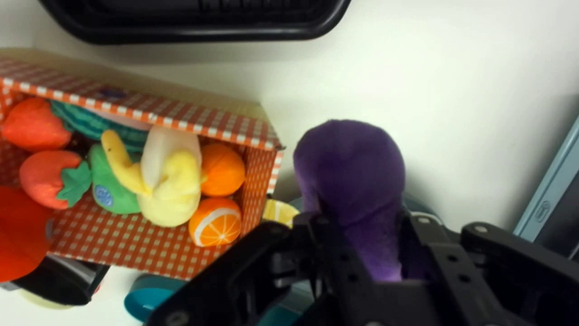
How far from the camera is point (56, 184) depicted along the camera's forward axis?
288 mm

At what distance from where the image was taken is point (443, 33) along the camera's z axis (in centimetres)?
29.2

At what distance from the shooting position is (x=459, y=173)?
38.0 cm

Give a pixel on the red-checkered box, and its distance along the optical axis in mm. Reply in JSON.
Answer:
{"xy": [149, 249], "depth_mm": 345}

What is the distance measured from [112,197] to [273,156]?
0.175 meters

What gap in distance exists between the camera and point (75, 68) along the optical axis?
1.026ft

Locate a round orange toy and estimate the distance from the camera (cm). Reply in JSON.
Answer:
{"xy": [223, 170], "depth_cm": 32.6}

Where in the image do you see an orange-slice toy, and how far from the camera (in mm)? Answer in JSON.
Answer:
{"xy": [215, 222], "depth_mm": 323}

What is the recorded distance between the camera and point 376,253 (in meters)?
0.140

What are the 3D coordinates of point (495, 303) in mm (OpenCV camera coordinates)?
(48, 32, 77)

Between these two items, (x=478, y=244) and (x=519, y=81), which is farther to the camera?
(x=519, y=81)

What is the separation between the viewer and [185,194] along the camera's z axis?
0.267 m

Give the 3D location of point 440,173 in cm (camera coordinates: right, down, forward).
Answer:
(17.2, 1.1, 38.1)

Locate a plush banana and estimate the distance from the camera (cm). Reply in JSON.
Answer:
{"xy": [169, 203], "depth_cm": 27.4}

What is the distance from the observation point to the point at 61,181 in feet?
0.957

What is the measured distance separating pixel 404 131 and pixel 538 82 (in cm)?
12.8

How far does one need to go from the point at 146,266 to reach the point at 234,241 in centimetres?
8.9

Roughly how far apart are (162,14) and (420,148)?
28.5cm

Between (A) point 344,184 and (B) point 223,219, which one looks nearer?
(A) point 344,184

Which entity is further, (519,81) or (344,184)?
(519,81)

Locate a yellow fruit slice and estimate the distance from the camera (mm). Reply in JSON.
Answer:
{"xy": [280, 212], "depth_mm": 272}

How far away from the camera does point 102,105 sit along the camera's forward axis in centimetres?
23.3
